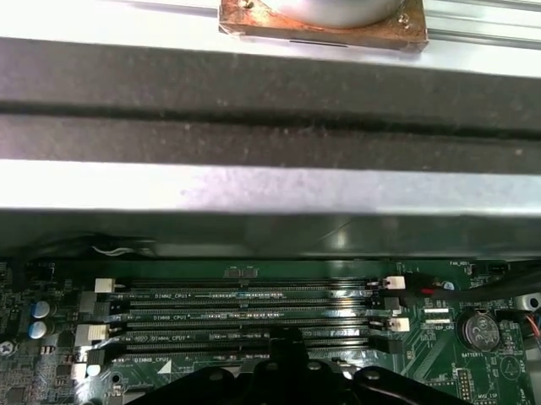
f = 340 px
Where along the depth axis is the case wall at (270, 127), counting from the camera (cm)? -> 3.7 cm.
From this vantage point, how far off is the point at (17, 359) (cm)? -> 15.6 cm.
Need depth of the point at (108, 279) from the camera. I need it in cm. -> 15.1 cm.
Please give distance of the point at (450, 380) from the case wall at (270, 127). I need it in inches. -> 7.9 in.
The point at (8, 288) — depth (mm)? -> 163 mm.
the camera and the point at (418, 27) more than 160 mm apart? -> Yep.
